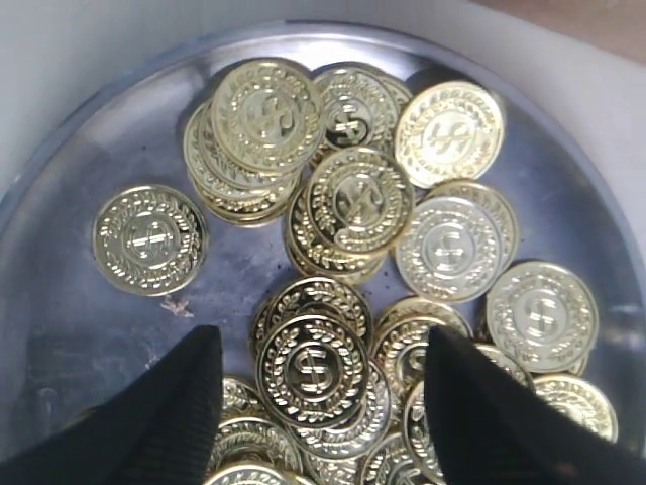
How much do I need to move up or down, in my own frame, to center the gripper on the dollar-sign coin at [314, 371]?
Down: 0.022 metres.

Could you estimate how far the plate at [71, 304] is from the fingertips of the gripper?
0.084 metres.

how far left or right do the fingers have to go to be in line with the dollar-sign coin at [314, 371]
Left: 0.003 metres.

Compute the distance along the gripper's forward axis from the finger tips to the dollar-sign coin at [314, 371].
0.026 metres.

